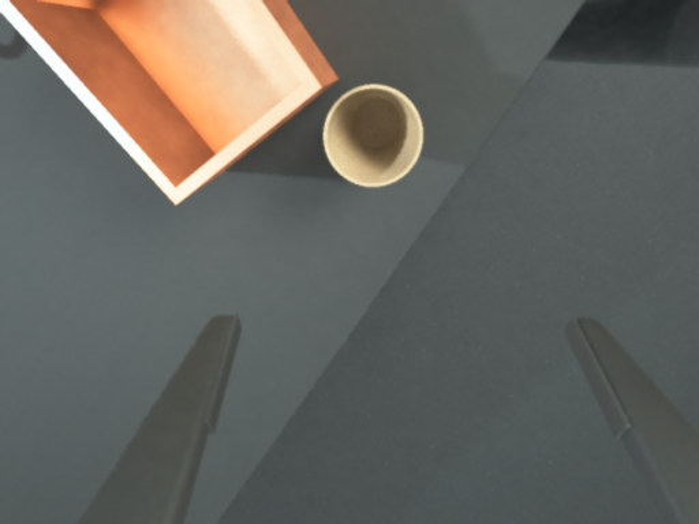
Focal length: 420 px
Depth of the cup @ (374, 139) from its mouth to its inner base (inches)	3
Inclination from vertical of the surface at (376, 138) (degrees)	89
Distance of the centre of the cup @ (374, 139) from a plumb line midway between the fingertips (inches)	1
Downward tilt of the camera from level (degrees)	63
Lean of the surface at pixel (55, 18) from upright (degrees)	0
